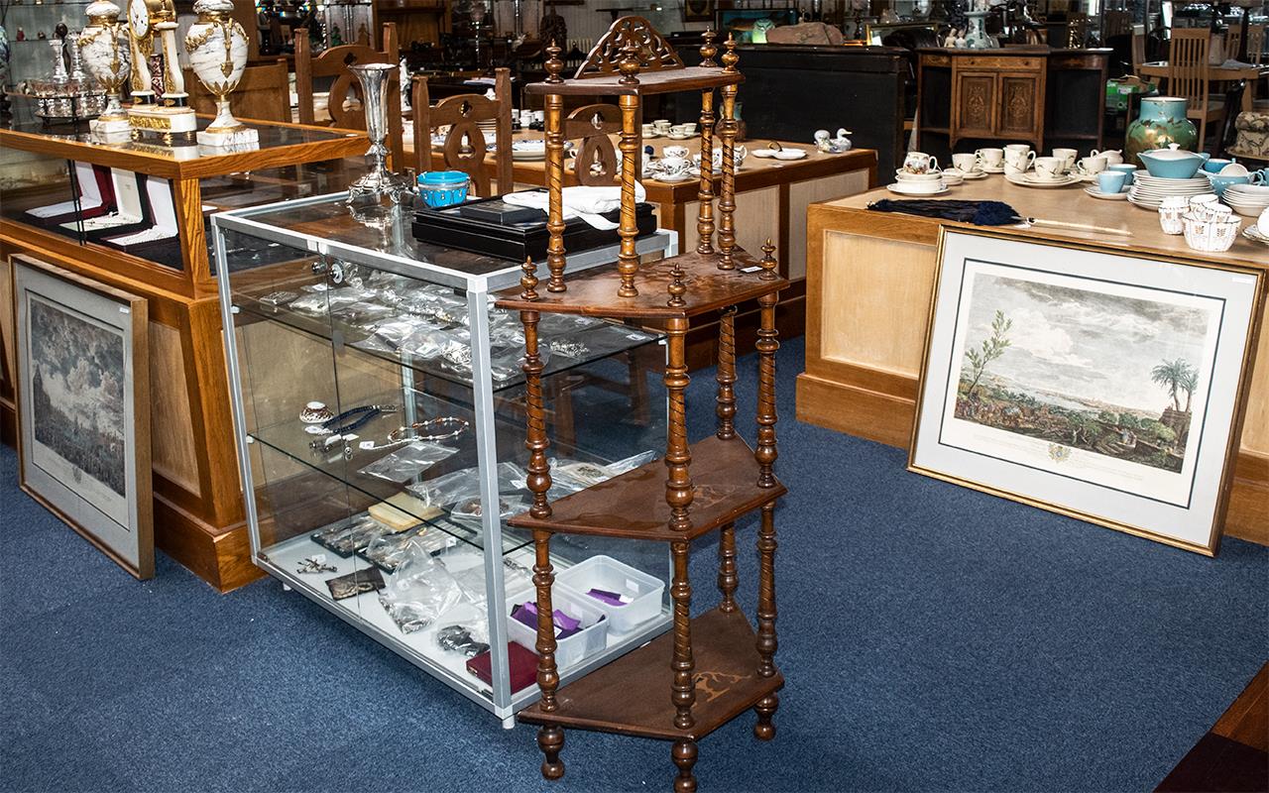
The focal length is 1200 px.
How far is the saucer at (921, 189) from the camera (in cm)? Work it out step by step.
Edge pixels: (888, 189), (948, 188)
Actual span ≈ 22.4 cm
Span in the image = √((948 − 888)² + (189 − 188)²) = 60 px
Distance = focal length × actual span / span in the image = 1200 × 22.4 / 60 = 448.0 cm
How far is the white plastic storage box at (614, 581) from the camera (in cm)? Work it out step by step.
Edge pixels: (584, 560), (651, 620)
Actual span ≈ 22.5 cm
Span in the image = √((651 − 584)² + (620 − 560)²) = 90 px
Distance = focal length × actual span / span in the image = 1200 × 22.5 / 90 = 300.0 cm
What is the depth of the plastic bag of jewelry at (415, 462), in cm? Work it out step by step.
Edge pixels: (360, 472), (458, 450)
Actual span ≈ 24.4 cm
Span in the image = √((458 − 360)² + (472 − 450)²) = 100 px
Distance = focal length × actual span / span in the image = 1200 × 24.4 / 100 = 292.8 cm
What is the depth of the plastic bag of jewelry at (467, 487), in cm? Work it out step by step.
Edge pixels: (411, 493), (525, 471)
Actual span ≈ 26.9 cm
Span in the image = √((525 − 411)² + (493 − 471)²) = 116 px
Distance = focal length × actual span / span in the image = 1200 × 26.9 / 116 = 278.3 cm
